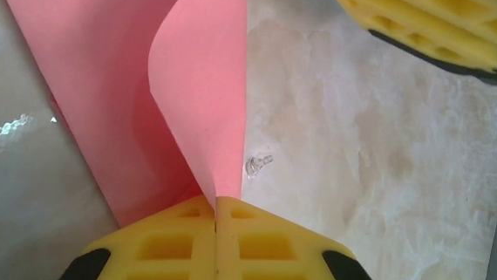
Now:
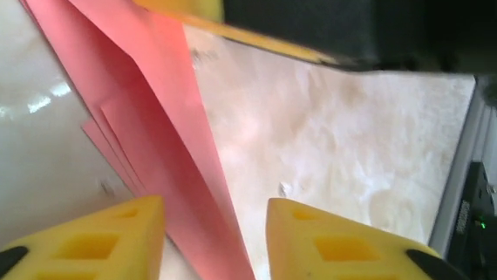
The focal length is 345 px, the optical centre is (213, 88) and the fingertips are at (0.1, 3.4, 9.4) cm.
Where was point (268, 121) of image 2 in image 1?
[319, 219]
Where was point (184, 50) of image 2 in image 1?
[240, 161]
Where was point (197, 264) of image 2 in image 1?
out of view
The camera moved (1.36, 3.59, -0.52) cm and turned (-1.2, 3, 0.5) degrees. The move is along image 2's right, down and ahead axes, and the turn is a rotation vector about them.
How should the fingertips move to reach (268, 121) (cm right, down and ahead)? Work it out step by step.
Same point in image 1: (319, 219)
Lens distortion: small
Corrected for the turn = (319, 219) rotated by (1.2, -3, -0.5) degrees = (300, 208)
Parallax in y = 208 - 121 = 87 px
Pixels from centre = 208 - 88 = 120 px
Depth = (focal length * move down - pixels from centre * move ahead) / parallax = (345 * 3.59 - 120 * (-0.52)) / 87 = (1238.55 - (-62.4)) / 87 = 1300.95 / 87 = 15.0 cm
Right of the camera = (x - centre x) * depth / focal length = (268 - 213) * 15.0 / 345 = 2.4 cm
Down from the camera = (y - centre y) * depth / focal length = (121 - 88) * 15.0 / 345 = 1.4 cm
Offset = (right, down, depth) - fingertips = (2.4, 1.4, 15.0) - (0.1, 3.4, 9.4) = (2.3, -2.0, 5.6) cm
Is that point where the fingertips would close? no
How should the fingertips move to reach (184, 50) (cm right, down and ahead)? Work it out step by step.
Same point in image 1: (240, 161)
Lens distortion: small
Corrected for the turn = (240, 161) rotated by (1.2, -3, -0.5) degrees = (222, 153)
Parallax in y = 153 - 50 = 103 px
Pixels from centre = 153 - 88 = 65 px
Depth = (focal length * move down - pixels from centre * move ahead) / parallax = (345 * 3.59 - 65 * (-0.52)) / 103 = (1238.55 - (-33.8)) / 103 = 1272.35 / 103 = 12.4 cm
Right of the camera = (x - centre x) * depth / focal length = (184 - 213) * 12.4 / 345 = -1.0 cm
Down from the camera = (y - centre y) * depth / focal length = (50 - 88) * 12.4 / 345 = -1.4 cm
Offset = (right, down, depth) - fingertips = (-1.0, -1.4, 12.4) - (0.1, 3.4, 9.4) = (-1.1, -4.8, 3.0) cm
Is that point where the fingertips would close? no
